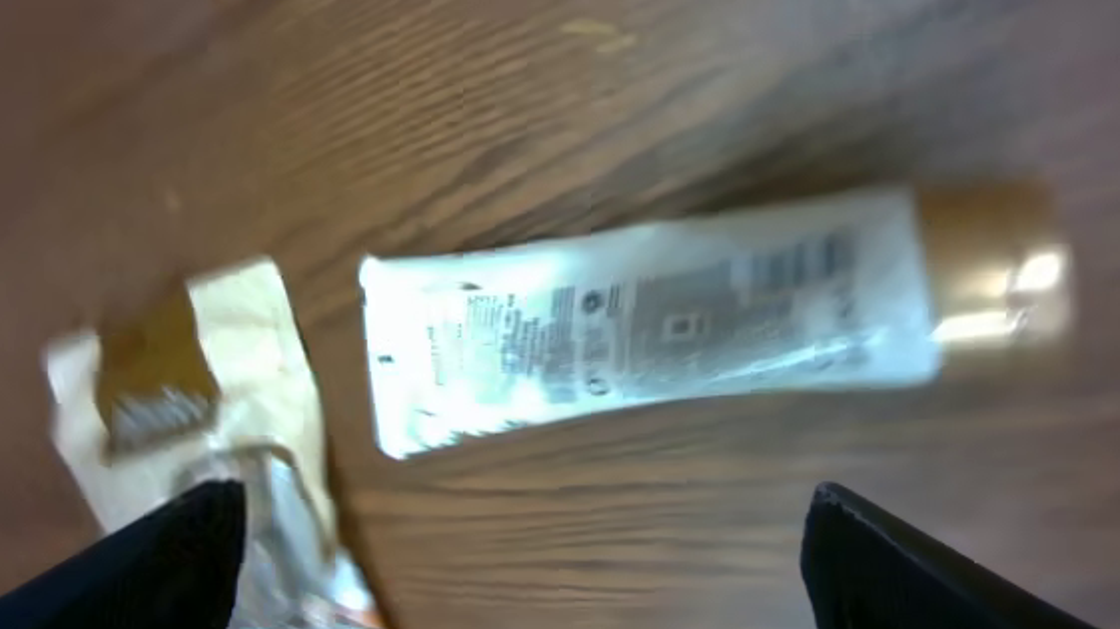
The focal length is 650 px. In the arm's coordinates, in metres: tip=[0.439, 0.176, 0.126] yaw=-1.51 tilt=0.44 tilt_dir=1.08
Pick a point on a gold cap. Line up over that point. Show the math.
Gold cap: pixel (999, 262)
Spot straight below the gripper: (674, 311)
Gap right in the image ≈ 0.088 m
Gap up in the image ≈ 0.023 m
Image right, in the arm's axes = (cos(yaw), sin(yaw)) = (cos(-1.51), sin(-1.51)) = (0.061, -0.998)
Image up, in the arm's axes = (-sin(yaw), cos(yaw)) = (0.998, 0.061)
Move = gap right × image right + gap up × image up = 0.088 × (0.061, -0.998) + 0.023 × (0.998, 0.061) = (0.028, -0.086) m
New position = tip + move = (0.439, 0.176) + (0.028, -0.086) = (0.467, 0.090) m
Distance to move = √(0.028² + (-0.086)²) = 0.090 m
Lined up already (within 0.02 m)? 0.090 ≥ 0.02, so no
